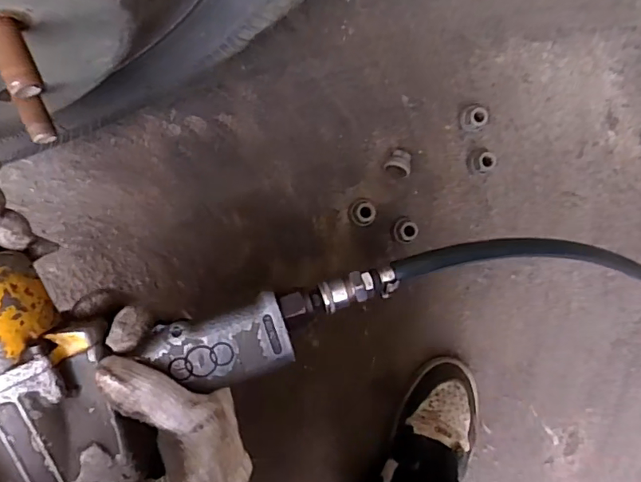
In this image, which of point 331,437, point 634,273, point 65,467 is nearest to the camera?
point 65,467

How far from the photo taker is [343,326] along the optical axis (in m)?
0.600

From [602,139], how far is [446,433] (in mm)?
418

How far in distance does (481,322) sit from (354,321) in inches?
6.62

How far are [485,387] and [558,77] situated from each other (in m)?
0.402

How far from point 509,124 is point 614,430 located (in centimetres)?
43.6

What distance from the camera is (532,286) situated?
2.085ft

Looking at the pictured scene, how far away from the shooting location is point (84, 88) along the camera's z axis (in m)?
0.304

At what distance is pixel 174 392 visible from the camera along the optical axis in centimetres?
28.4

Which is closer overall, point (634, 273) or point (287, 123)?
point (634, 273)

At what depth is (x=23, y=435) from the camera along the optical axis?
269 mm

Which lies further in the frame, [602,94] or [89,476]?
[602,94]

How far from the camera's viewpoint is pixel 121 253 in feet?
1.800

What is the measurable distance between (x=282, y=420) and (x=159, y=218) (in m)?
0.276

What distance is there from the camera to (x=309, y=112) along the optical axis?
57.7cm

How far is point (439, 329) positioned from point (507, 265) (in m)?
0.120

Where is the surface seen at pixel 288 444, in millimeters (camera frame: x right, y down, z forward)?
(-38, 241, 582)

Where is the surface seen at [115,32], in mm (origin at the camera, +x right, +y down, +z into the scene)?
(-102, -104, 244)

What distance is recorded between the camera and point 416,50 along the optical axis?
1.942ft

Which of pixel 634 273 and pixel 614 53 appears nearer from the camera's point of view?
pixel 634 273

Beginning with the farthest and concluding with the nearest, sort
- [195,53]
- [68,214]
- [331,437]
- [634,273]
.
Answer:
1. [331,437]
2. [68,214]
3. [634,273]
4. [195,53]

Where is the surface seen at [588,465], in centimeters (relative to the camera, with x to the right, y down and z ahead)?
(35.6, 29.8, 65.0)

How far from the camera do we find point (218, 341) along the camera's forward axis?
302 mm
